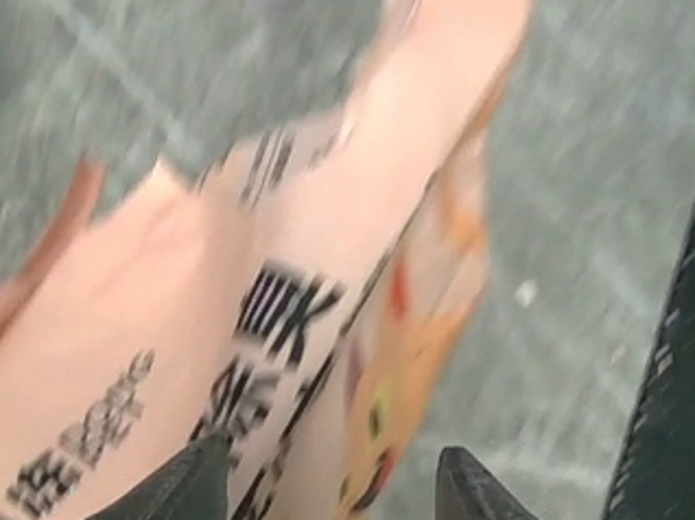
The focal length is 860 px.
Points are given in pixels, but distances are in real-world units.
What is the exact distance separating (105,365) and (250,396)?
5.3 cm

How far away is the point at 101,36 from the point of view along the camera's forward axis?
16.38 inches

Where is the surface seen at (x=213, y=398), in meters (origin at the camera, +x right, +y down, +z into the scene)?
(-0.031, 0.033, 0.199)

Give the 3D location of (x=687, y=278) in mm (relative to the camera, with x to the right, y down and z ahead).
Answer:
(180, 10, 449)

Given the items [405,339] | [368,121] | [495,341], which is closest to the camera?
[368,121]

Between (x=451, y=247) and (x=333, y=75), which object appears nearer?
(x=451, y=247)

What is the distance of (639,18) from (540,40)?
0.072 meters

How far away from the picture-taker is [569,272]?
17.05 inches

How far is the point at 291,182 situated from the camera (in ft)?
0.717

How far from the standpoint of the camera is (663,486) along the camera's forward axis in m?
0.399

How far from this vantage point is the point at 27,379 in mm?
220

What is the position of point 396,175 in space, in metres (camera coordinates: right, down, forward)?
(0.013, -0.021, 0.220)

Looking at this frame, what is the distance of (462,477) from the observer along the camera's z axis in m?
0.120

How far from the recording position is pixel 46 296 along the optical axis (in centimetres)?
23.8

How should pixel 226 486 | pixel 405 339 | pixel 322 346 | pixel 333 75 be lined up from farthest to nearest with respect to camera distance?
pixel 333 75
pixel 405 339
pixel 322 346
pixel 226 486

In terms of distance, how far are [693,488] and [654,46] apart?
0.257 metres

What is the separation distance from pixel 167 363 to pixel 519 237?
25.4 cm

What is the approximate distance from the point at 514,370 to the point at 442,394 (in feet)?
0.131

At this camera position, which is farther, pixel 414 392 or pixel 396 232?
pixel 414 392

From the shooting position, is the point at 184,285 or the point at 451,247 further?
the point at 451,247

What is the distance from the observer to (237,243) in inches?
9.00

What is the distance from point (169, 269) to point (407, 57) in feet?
0.287

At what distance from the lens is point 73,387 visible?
21.9 cm
